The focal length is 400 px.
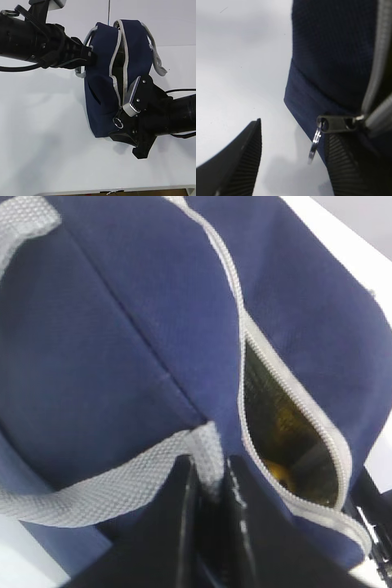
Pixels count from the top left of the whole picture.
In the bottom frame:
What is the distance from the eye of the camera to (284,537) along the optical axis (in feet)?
0.259

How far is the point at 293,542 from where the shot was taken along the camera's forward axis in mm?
78

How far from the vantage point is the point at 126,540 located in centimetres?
8.4

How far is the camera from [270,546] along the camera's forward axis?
0.250 feet

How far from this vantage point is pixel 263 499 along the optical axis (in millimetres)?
88

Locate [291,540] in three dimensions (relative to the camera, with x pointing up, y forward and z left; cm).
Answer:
(-2.9, 7.8, -1.8)

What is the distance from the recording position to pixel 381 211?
2.432ft

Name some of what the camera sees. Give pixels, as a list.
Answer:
- grey strap handle (62, 493)

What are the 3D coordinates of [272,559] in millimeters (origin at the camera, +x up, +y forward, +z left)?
(-30, 73, -14)

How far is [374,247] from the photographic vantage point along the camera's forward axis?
2.555 feet

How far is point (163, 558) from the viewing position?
7.4 cm
